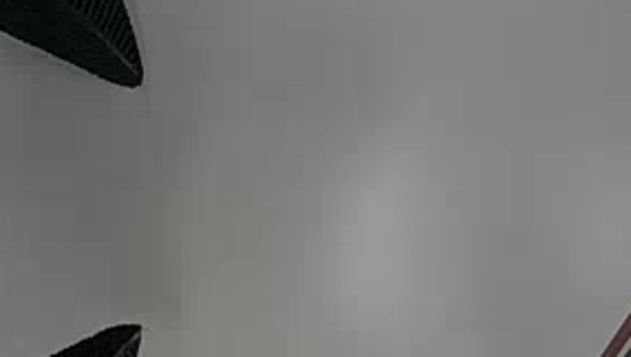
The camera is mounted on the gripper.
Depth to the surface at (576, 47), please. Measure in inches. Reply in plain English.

Looking through the camera, the surface at (576, 47) is about 10.5 inches away.

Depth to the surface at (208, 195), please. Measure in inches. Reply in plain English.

Looking through the camera, the surface at (208, 195) is about 8.7 inches away.

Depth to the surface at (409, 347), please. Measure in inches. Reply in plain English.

Looking through the camera, the surface at (409, 347) is about 13.7 inches away.

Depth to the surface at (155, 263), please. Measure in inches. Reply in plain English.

Looking through the camera, the surface at (155, 263) is about 8.9 inches away.

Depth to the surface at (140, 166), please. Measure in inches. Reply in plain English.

Looking through the camera, the surface at (140, 166) is about 7.9 inches away.

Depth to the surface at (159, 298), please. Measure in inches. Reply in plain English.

Looking through the camera, the surface at (159, 298) is about 9.4 inches away.

